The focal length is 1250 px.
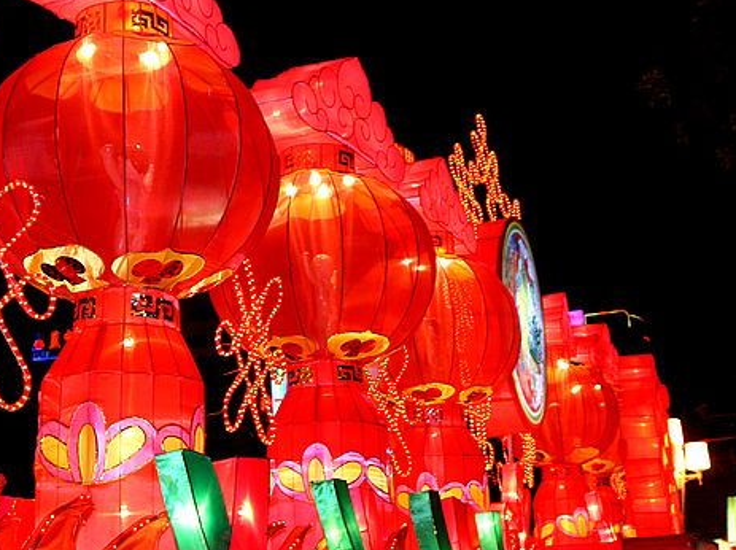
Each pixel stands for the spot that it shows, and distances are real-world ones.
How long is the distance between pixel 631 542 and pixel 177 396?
159 inches

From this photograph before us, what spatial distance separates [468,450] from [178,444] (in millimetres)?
4588

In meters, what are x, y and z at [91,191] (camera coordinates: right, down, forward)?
(-1.06, -0.32, 4.75)

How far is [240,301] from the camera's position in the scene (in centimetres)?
658

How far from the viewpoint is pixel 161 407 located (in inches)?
200

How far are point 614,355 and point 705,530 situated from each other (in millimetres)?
15345

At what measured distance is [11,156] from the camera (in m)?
4.86

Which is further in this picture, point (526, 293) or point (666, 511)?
point (666, 511)

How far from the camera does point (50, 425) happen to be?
510cm

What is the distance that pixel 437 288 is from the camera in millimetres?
8393

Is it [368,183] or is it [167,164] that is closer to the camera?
[167,164]

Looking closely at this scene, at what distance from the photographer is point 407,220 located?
22.8 ft

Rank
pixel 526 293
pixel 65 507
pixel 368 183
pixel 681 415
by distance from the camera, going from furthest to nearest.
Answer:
pixel 681 415, pixel 526 293, pixel 368 183, pixel 65 507

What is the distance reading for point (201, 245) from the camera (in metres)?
4.96

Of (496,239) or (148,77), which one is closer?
(148,77)

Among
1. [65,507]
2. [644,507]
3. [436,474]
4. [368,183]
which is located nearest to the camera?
[65,507]

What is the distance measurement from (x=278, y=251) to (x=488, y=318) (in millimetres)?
2617

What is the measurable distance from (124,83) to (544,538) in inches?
384

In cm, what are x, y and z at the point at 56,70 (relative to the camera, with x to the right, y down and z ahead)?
(-124, -82, 492)

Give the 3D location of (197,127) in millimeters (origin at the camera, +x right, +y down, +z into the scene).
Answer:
(-662, -573, 4847)

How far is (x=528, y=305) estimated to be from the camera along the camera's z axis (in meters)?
10.8

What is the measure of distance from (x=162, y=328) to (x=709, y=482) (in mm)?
27316

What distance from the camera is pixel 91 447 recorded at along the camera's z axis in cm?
498
